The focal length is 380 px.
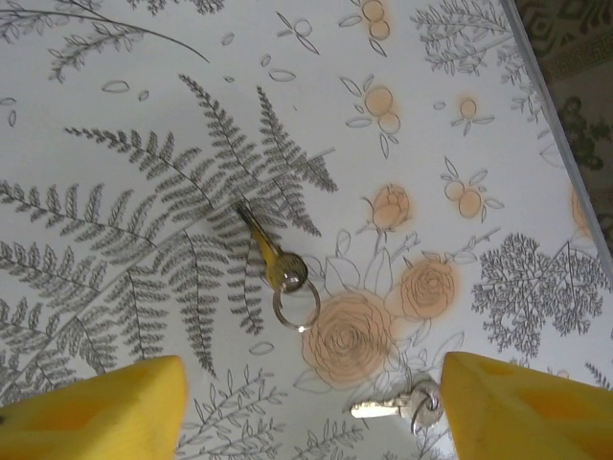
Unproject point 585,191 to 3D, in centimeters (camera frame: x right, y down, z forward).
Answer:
(13.8, -1.9, 18.5)

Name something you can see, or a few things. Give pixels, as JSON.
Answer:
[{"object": "wire ring", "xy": [296, 307]}]

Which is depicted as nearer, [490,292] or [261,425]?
[261,425]

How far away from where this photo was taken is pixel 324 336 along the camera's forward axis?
153mm

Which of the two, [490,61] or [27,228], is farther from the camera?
[490,61]

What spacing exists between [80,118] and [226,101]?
50mm

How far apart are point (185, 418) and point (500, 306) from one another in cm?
14.5

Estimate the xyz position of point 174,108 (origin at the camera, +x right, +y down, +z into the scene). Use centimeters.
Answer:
(-4.9, -4.4, 13.5)

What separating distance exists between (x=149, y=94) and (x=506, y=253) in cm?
16.5

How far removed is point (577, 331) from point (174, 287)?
19.2 centimetres

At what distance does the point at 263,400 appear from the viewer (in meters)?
0.148

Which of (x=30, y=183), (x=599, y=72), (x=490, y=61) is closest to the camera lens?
(x=30, y=183)

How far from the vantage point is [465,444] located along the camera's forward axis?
82 millimetres

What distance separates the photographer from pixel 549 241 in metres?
0.179

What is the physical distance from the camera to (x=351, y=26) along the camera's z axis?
151mm

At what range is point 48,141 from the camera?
0.413ft

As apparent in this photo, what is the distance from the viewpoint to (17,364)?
12.6 centimetres

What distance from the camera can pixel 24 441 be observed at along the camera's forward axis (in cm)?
5.9
